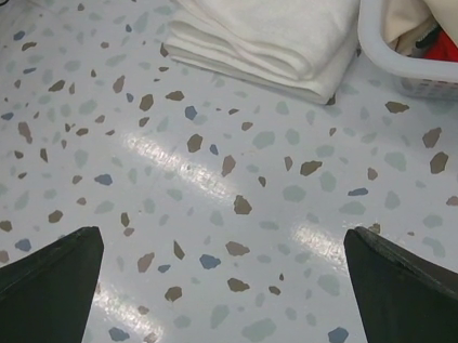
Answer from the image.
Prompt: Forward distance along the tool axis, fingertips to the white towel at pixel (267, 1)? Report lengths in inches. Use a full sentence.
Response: In the pointing direction, the distance still to close between the jaws and the white towel at pixel (267, 1) is 12.0 inches.

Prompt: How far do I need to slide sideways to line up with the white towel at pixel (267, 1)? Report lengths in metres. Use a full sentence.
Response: The side-to-side move that centers the gripper on the white towel at pixel (267, 1) is 0.041 metres right.

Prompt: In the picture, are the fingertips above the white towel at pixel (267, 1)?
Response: No.

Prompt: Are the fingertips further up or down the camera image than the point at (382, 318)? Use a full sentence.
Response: In the camera image, the fingertips appear further up.

